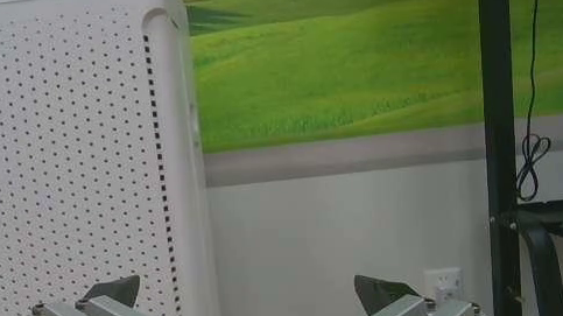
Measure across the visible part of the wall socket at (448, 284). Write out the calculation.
Actual size ≈ 8.2 cm
Edges: (426, 286), (461, 284)
Size in pixels = √((461 - 426)² + (286 - 284)²) = 35 px
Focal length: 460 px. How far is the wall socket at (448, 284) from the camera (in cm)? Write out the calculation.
Depth = focal length · actual size / size in pixels = 460 · 8.2 / 35 = 107.8 cm
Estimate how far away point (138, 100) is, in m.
0.597
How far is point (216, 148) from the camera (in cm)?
112.8
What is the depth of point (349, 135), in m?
1.099
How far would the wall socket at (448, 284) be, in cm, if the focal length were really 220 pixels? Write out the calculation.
Depth = focal length · actual size / size in pixels = 220 · 8.2 / 35 = 51.5 cm
